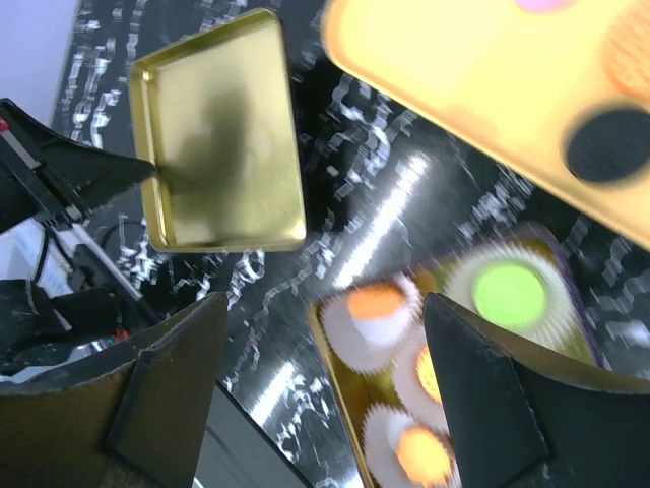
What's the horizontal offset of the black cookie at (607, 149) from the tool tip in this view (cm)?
Right 16.2 cm
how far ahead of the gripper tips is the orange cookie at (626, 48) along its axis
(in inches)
5.6 in
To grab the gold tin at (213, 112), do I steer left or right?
Left
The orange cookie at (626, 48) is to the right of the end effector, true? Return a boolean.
True
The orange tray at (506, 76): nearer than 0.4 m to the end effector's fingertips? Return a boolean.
True
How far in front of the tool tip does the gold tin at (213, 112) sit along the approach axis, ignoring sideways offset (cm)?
22.9 cm
